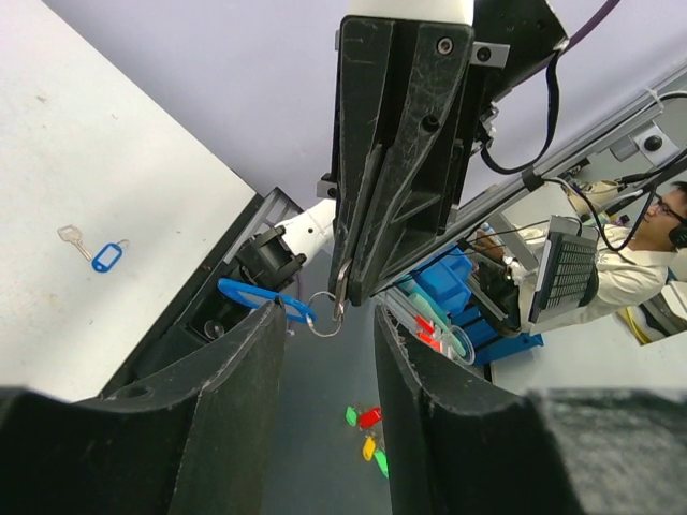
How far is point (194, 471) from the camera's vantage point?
63mm

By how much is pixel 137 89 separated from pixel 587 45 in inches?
28.74

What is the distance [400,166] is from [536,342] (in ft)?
9.13

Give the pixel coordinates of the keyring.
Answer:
(324, 315)

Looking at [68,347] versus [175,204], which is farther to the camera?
[175,204]

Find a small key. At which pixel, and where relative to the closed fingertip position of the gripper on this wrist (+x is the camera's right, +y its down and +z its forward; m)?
[73,239], offset (-0.327, -0.045, 0.370)

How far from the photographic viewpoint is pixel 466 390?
7.4cm

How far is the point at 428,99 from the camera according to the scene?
6.87 inches

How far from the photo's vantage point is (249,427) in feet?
0.32

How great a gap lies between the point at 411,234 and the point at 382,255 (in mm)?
42

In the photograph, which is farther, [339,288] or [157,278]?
[157,278]

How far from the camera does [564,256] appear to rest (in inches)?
25.19

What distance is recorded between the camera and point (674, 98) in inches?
23.57

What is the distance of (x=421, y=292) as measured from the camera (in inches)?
42.96

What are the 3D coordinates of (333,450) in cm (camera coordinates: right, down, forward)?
(-1.2, 28.1, 62.9)

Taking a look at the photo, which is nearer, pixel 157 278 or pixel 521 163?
pixel 157 278

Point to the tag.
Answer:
(256,296)

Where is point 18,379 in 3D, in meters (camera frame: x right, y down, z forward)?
(-0.316, 0.115, 0.409)

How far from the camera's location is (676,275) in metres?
2.48

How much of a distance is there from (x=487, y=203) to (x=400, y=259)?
0.62 meters
